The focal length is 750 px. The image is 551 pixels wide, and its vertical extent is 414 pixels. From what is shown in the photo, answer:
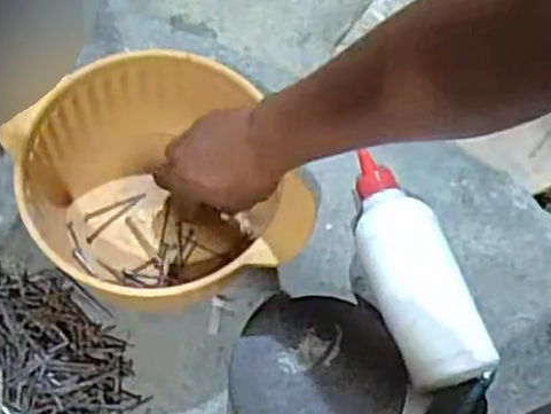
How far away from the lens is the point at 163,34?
2.571 feet

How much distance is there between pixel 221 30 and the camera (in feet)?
3.65

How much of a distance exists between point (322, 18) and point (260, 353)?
0.68m

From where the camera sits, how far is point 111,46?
773mm

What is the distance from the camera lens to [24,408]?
0.57 meters

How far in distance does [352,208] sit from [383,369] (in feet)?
0.55

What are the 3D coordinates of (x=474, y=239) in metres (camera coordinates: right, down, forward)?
(0.177, 0.029, 0.691)

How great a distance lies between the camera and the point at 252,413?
56.7cm

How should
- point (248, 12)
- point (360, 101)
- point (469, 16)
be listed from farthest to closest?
1. point (248, 12)
2. point (360, 101)
3. point (469, 16)

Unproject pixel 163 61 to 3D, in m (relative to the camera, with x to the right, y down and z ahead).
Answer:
(-0.095, -0.123, 0.637)

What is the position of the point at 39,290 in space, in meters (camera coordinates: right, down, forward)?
(-0.204, 0.072, 0.637)

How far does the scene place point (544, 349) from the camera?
0.65 m

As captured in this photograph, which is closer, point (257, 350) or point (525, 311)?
point (257, 350)

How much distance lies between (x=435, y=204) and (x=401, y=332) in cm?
15.0

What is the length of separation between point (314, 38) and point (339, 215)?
1.625ft

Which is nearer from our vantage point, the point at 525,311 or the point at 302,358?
the point at 302,358

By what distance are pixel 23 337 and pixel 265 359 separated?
20.1 centimetres

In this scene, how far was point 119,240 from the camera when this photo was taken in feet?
2.19

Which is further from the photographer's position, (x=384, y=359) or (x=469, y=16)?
(x=384, y=359)

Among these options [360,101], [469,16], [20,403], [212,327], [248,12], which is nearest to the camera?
[469,16]

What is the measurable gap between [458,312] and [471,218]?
0.430ft

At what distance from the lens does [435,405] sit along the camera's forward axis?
2.051ft

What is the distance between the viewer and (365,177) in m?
0.66
